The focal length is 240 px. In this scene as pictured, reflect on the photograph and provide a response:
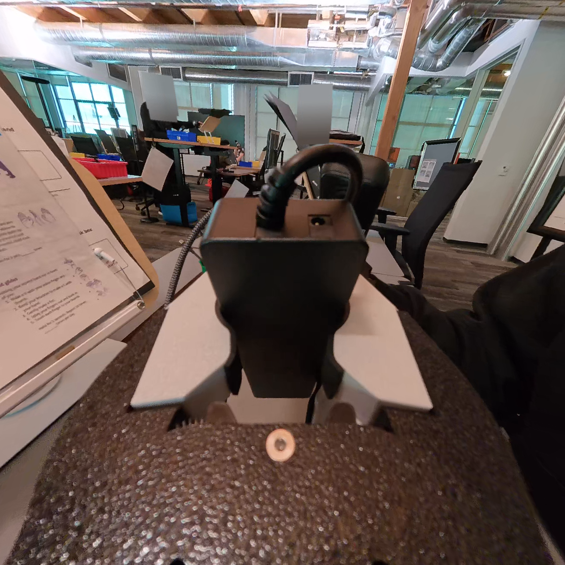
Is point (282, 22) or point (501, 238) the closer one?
point (501, 238)

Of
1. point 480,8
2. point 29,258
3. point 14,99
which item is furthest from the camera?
point 480,8

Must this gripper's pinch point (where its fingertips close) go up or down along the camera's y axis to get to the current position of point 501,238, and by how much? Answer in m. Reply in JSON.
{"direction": "up", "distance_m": 0.603}

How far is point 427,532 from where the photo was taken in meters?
0.039

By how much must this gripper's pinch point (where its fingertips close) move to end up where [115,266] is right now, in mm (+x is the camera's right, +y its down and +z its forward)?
(-237, -8, 184)

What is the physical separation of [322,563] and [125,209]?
502.0 centimetres

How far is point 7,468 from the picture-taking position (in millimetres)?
248

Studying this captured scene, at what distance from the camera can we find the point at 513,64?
2.817 meters

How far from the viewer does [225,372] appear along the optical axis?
0.230 feet

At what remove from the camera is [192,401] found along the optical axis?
6.3 cm

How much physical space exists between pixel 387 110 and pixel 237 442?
14.032 feet

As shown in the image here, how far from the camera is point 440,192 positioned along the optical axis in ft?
4.062

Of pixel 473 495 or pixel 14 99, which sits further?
pixel 14 99

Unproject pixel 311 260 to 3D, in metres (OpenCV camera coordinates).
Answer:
(0.009, -0.007, 0.074)

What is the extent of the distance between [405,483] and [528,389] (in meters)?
0.372

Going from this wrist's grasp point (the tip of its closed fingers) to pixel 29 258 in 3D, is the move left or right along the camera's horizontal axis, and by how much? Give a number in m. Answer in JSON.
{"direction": "left", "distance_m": 0.271}

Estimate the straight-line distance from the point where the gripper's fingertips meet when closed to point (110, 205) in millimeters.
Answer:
346

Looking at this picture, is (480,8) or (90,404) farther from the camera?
(480,8)

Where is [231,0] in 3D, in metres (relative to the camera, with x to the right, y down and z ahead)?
(-0.594, -3.300, 2.773)

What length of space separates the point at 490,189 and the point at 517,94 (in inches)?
41.62

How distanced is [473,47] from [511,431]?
5855 mm

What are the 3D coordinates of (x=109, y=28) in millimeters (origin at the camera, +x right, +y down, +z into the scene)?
(-3501, -5124, 4792)

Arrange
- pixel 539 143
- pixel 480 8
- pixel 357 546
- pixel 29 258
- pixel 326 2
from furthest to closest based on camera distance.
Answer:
pixel 539 143, pixel 326 2, pixel 480 8, pixel 29 258, pixel 357 546

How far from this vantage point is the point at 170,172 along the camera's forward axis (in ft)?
10.788

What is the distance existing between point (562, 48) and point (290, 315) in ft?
15.284

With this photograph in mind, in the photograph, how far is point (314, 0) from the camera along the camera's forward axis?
8.837ft

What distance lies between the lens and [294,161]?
2.59 inches
